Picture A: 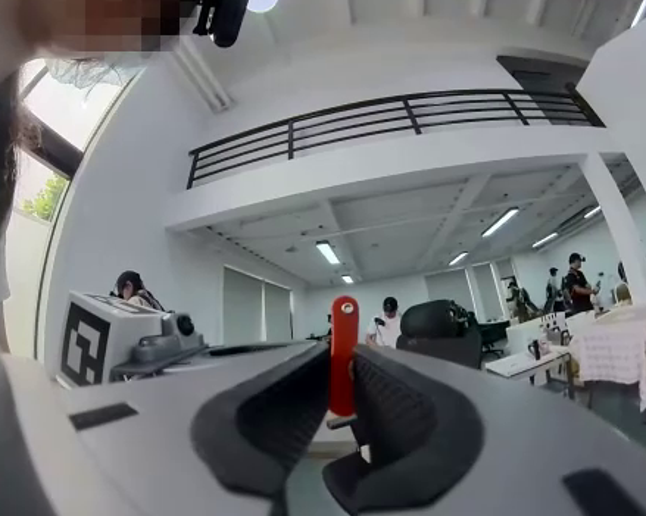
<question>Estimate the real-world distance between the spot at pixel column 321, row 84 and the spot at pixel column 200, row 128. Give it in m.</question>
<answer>About 2.07 m</answer>
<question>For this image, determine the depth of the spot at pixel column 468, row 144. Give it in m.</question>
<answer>About 1.74 m</answer>
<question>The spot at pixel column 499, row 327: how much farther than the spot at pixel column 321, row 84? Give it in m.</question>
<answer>About 1.52 m</answer>
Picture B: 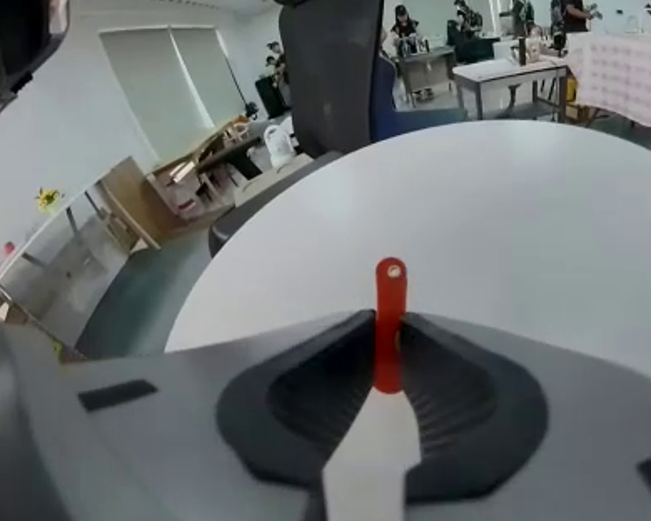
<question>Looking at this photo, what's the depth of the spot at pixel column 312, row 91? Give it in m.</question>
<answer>About 0.62 m</answer>
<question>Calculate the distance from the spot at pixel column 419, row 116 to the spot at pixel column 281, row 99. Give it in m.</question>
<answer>About 6.30 m</answer>
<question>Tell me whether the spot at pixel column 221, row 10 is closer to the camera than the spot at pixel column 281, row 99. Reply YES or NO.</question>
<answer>YES</answer>
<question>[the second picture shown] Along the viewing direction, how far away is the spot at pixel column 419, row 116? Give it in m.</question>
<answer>About 0.95 m</answer>
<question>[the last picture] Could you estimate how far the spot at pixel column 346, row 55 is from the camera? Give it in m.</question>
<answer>About 0.44 m</answer>
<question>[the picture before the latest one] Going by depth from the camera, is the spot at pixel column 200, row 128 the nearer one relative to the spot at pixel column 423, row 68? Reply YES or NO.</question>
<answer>NO</answer>
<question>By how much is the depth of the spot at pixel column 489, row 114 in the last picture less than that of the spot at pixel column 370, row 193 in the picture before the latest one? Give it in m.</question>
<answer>1.37 m</answer>
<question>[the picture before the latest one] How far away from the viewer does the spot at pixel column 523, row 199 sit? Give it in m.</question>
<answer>About 2.78 m</answer>
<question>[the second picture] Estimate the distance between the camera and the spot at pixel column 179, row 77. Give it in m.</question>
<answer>About 3.44 m</answer>
